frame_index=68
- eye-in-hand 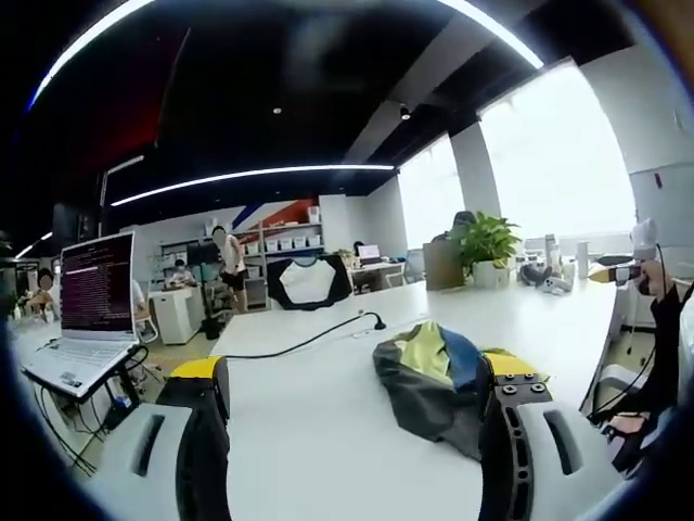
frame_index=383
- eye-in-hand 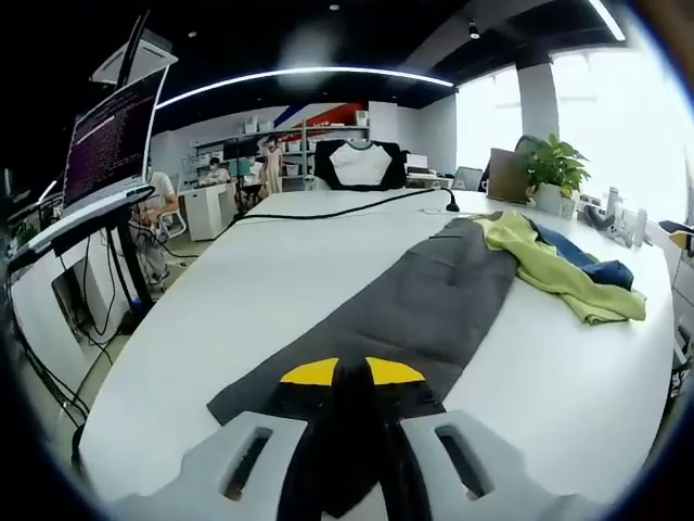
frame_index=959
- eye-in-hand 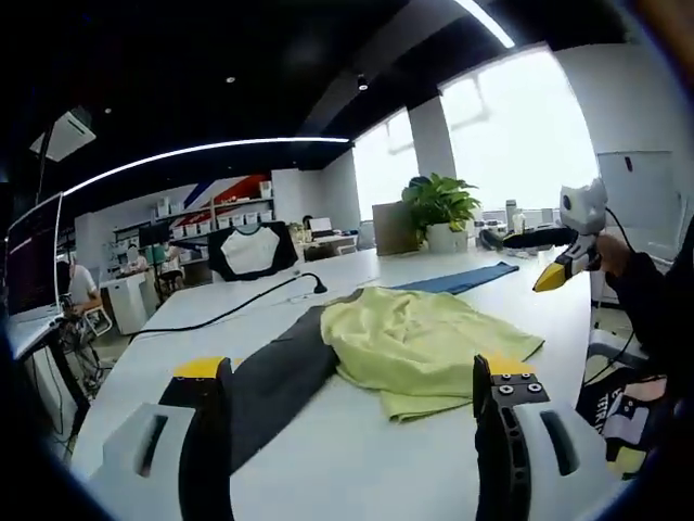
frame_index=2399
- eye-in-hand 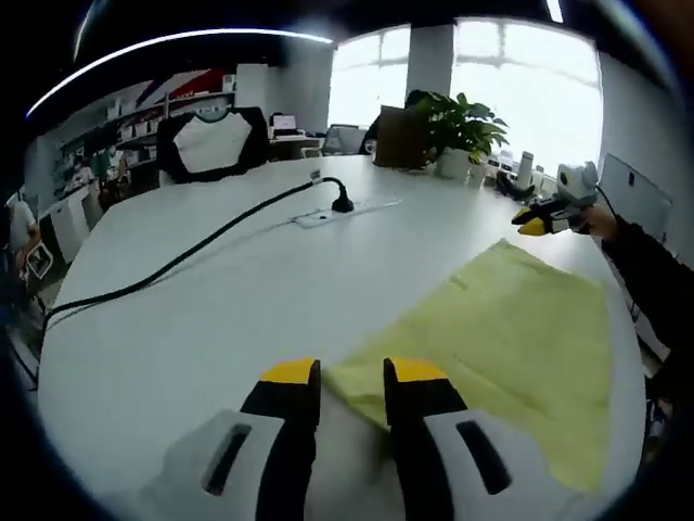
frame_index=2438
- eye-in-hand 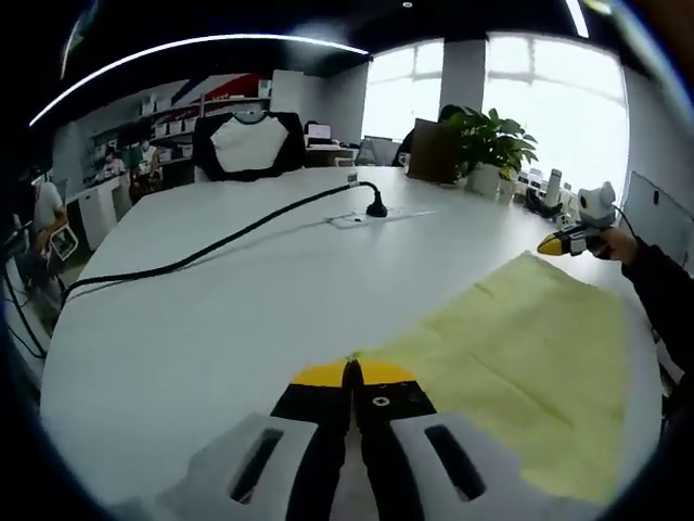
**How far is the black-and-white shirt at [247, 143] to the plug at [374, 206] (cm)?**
69

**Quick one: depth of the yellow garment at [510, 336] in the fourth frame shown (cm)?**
16

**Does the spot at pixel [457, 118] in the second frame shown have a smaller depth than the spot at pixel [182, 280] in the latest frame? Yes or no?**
no

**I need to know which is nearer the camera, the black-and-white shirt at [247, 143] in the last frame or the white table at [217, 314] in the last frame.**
white table

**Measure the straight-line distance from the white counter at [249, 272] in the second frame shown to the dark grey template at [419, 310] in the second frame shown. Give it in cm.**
18

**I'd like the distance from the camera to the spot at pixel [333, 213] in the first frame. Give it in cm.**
559

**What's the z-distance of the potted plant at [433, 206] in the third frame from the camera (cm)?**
93

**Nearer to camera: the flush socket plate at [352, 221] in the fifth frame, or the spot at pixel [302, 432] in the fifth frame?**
spot at pixel [302, 432] in the fifth frame

